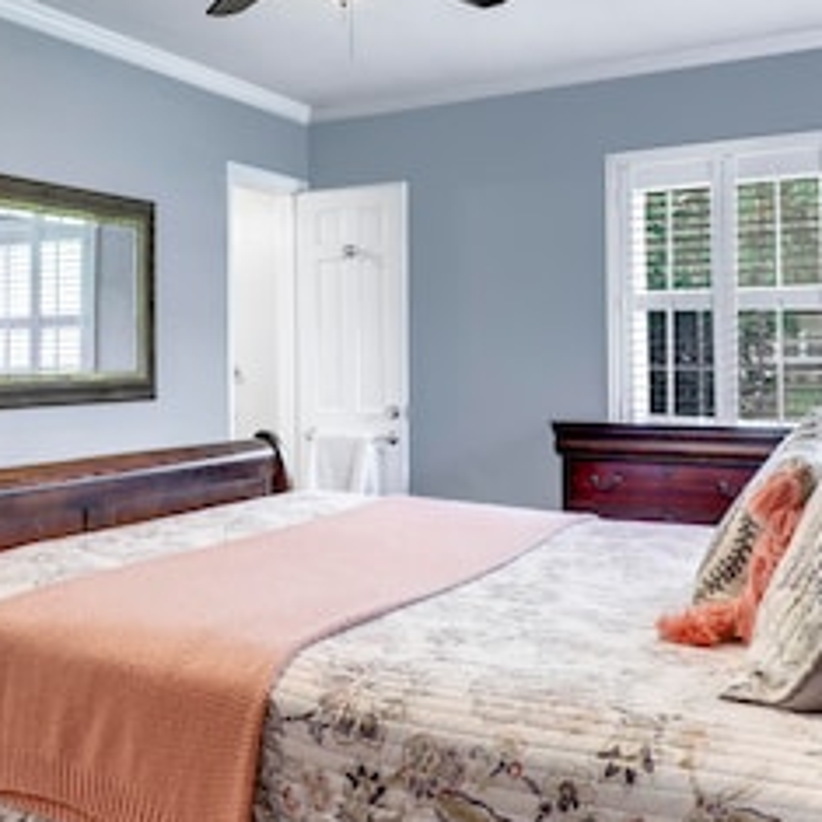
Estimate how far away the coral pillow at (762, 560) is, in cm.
160.2
